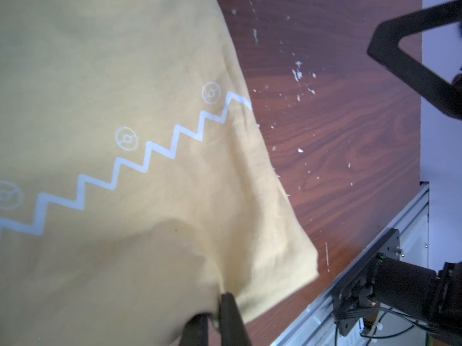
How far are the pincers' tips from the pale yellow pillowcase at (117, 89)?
Approximately 10.8 cm.
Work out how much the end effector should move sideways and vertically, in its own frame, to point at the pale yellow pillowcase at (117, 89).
5.2 cm to the left, 8.0 cm up.
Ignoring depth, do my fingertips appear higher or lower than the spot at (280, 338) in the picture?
Higher.
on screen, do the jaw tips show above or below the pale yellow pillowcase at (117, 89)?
Below.
